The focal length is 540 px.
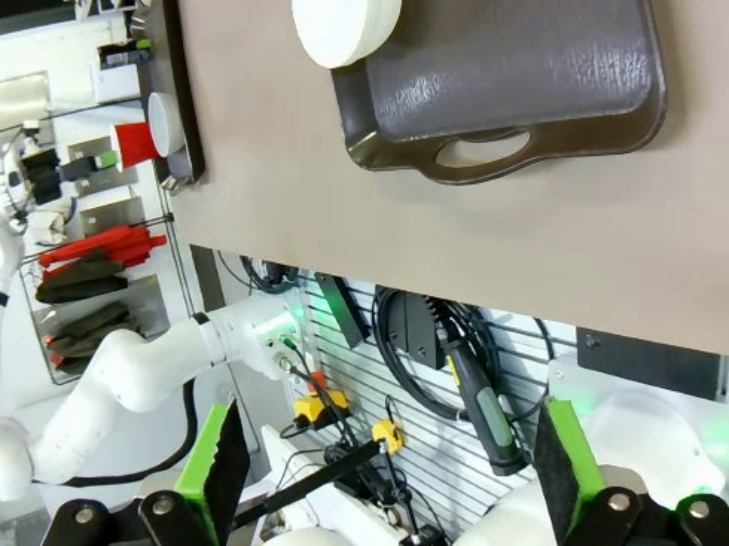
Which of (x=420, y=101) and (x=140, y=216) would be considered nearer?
(x=420, y=101)

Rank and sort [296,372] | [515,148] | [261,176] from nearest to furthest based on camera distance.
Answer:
[515,148] → [261,176] → [296,372]

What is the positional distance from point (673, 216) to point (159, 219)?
4091mm

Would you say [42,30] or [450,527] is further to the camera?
[42,30]

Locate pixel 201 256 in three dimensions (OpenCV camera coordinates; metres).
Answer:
(-1.290, -0.126, 4.151)

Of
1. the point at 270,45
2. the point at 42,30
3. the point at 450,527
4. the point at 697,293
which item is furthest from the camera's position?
the point at 42,30

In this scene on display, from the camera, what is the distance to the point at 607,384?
48.5 centimetres

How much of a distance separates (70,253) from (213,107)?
3.382m

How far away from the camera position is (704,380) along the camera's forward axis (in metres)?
0.395

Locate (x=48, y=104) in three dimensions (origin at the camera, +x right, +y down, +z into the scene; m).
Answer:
(-2.161, -1.128, 3.123)

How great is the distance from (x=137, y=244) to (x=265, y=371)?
317.8 centimetres

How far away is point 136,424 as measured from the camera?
11.396 ft

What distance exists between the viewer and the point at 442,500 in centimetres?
84.3

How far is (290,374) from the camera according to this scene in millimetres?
1066

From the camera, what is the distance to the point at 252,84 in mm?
640

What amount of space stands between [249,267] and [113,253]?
10.176 feet

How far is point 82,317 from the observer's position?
372.4 cm

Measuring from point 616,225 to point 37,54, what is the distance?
12.753 feet

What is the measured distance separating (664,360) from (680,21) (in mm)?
311

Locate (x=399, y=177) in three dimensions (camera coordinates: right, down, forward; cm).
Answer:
(2.9, -8.1, 45.2)

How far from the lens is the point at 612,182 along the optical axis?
0.935ft

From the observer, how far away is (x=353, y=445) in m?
0.980
